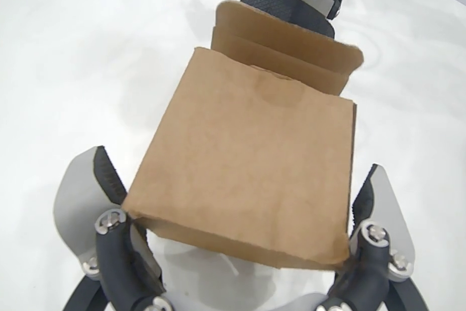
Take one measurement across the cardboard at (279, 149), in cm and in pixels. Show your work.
Actual size ≈ 8.0 cm
Edges: (168, 107), (350, 177)
Apparent size = √((350 − 168)² + (177 − 107)²) = 195 px
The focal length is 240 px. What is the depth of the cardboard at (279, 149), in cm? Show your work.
Distance = focal length × actual size / apparent size = 240 × 8.0 / 195 = 9.8 cm
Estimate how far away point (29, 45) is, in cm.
19.1
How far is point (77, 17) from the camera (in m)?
0.214
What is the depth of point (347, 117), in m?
0.112
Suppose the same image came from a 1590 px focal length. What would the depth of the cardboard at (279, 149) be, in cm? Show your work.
Distance = focal length × actual size / apparent size = 1590 × 8.0 / 195 = 65.2 cm
